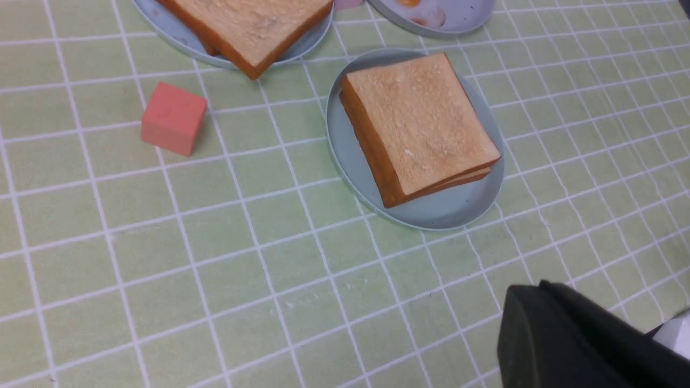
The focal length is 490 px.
Operator: For this image, determine the depth of point (243, 225).
Robot: about 37.5 centimeters
Operator: How far does the camera sit from point (470, 236)?
Robot: about 45.2 centimeters
Operator: Am I right that point (353, 74) is closer to the camera than point (99, 288), or not? True or false?
Robot: false
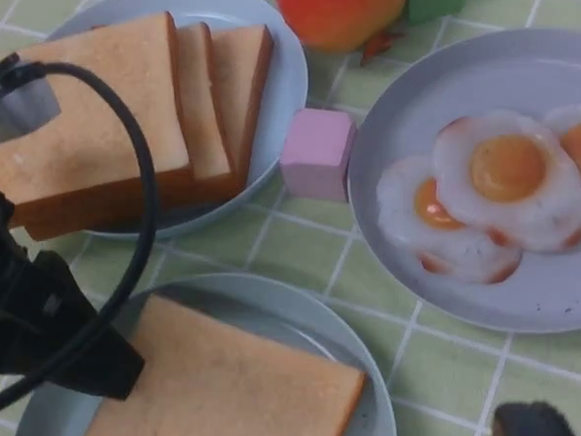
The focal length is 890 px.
Operator: For this image, determine the depth of point (169, 371).
Robot: about 43.9 centimeters
Operator: How far does the camera sit from point (246, 312)?
Robot: about 46.5 centimeters
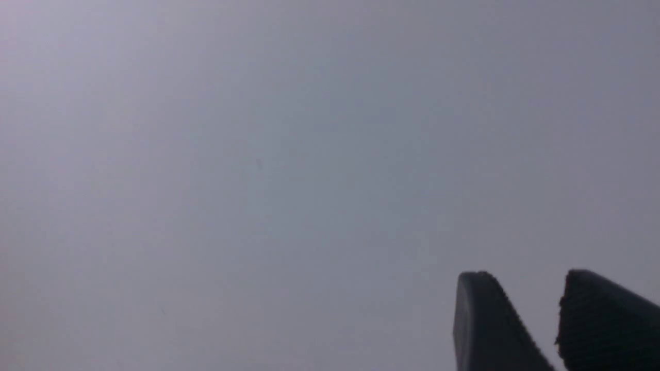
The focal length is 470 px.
Operator: For this image, determine the depth of point (119, 103).
Robot: about 50.4 centimeters
Operator: How far does the camera sit from point (409, 167)?
Robot: about 45.4 centimeters
